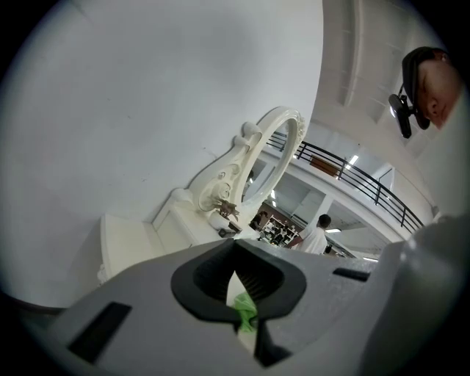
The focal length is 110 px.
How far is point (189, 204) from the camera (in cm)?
27.2
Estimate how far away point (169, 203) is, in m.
0.25
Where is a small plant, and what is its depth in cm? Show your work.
Location: (225, 208)
Edges: (214, 204), (237, 214)
Apparent size = √((237 - 214)² + (214 - 204)²) = 25 px
Physical size ≈ 7.1 cm
Distance from the camera = focal length · physical size / apparent size = 110 · 7.1 / 25 = 31.2 cm
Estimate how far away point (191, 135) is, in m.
0.23
